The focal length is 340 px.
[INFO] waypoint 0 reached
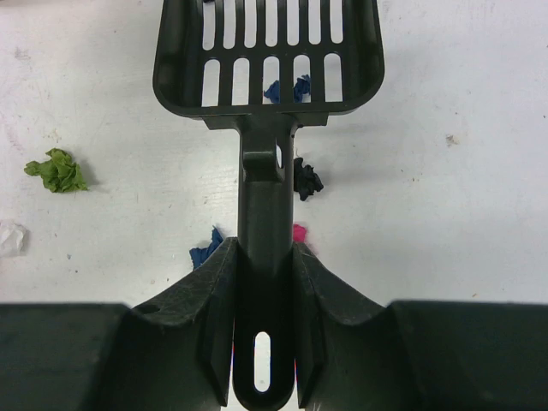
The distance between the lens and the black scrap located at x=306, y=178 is 292mm.
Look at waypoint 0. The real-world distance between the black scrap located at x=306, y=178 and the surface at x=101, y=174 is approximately 212mm.
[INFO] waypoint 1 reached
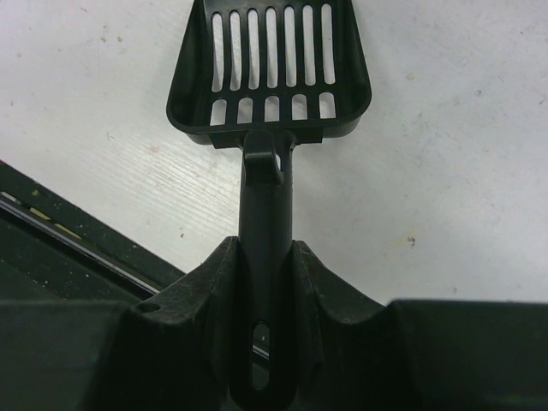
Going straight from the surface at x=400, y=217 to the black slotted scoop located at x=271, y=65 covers 129mm.
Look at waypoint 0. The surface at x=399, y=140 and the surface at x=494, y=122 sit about 88mm from each other.
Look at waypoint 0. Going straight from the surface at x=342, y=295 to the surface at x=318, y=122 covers 89mm.
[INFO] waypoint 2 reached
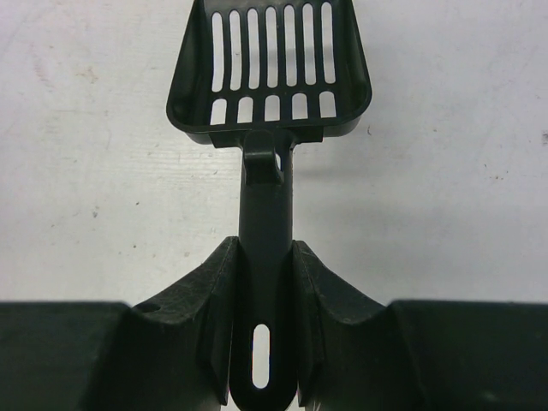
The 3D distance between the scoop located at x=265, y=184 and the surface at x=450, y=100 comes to 220mm.
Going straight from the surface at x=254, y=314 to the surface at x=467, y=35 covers 291mm.
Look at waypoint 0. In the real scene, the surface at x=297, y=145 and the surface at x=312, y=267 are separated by 232mm, point to point.
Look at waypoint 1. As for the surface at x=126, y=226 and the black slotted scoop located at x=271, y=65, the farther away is the surface at x=126, y=226.
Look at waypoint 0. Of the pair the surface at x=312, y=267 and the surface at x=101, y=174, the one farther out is the surface at x=101, y=174.
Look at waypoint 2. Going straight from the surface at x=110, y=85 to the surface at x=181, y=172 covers 104mm.
